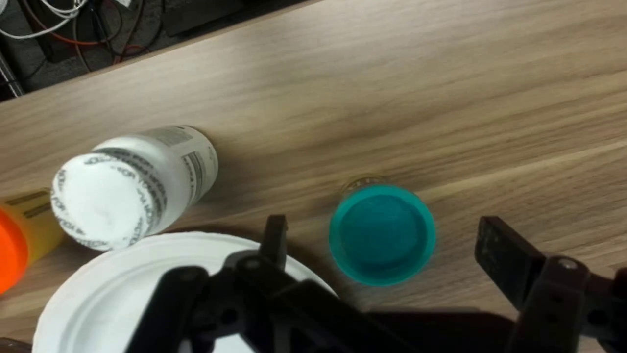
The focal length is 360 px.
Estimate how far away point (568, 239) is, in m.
0.228
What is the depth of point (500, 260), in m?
0.140
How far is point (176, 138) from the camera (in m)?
0.179
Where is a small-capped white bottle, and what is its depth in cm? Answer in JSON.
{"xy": [127, 187], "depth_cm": 13.6}
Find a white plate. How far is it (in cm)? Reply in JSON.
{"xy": [94, 308], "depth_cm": 22.9}
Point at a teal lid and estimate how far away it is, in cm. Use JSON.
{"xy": [382, 234], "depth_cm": 17.4}
